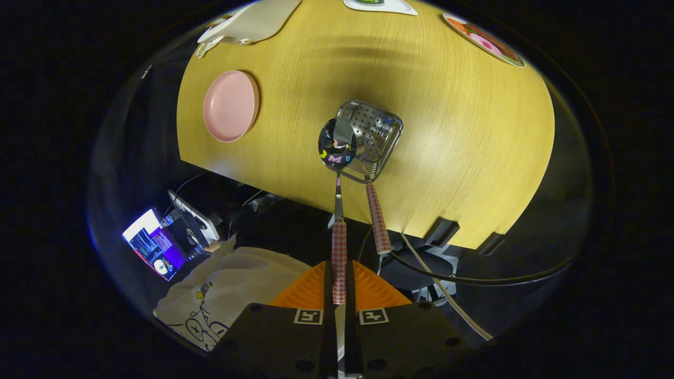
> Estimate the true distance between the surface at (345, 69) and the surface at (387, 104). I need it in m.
0.102 m
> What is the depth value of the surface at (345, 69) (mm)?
210 mm
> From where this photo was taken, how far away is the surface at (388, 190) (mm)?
304 mm
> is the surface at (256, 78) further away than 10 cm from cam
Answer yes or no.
yes
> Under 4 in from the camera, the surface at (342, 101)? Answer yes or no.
no
